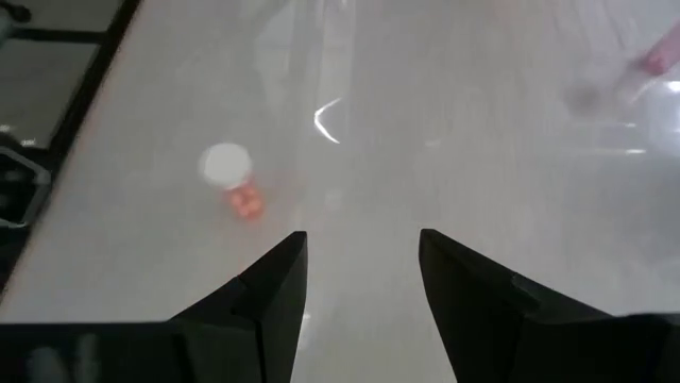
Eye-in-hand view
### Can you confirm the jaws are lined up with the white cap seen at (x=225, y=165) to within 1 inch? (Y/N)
N.

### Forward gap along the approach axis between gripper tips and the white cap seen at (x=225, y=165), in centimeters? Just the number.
8.9

